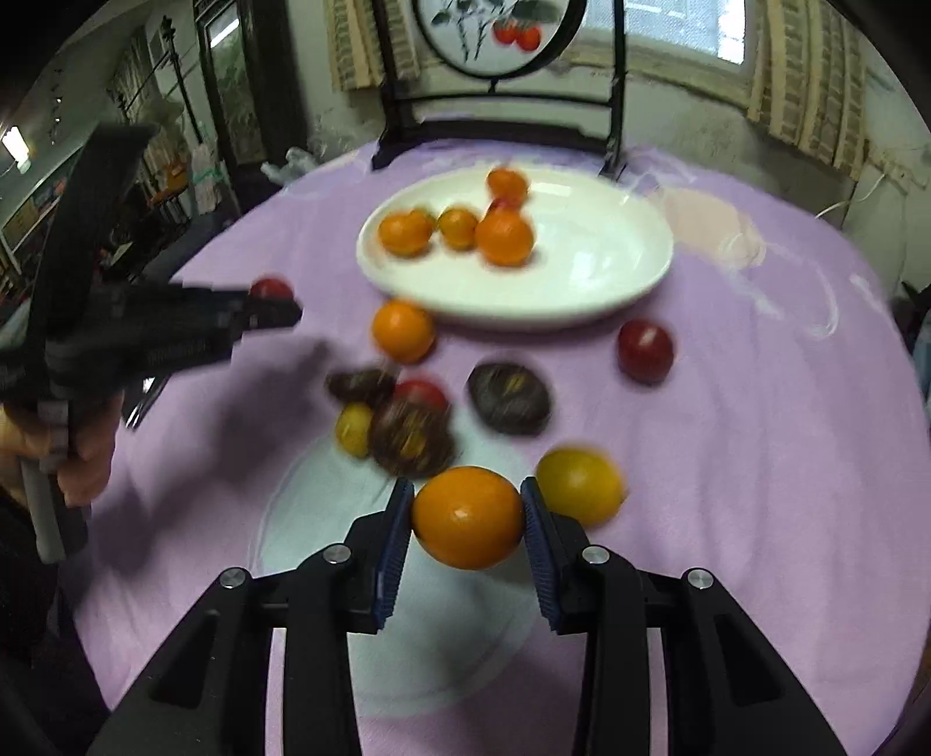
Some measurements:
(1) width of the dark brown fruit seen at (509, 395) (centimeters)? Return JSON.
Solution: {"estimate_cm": 4.0}
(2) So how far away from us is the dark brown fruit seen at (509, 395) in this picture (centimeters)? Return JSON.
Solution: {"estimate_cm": 17.8}
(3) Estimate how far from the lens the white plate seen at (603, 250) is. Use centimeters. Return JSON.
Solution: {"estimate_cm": 26.7}
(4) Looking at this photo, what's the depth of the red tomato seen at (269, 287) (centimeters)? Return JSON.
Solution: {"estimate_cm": 17.5}
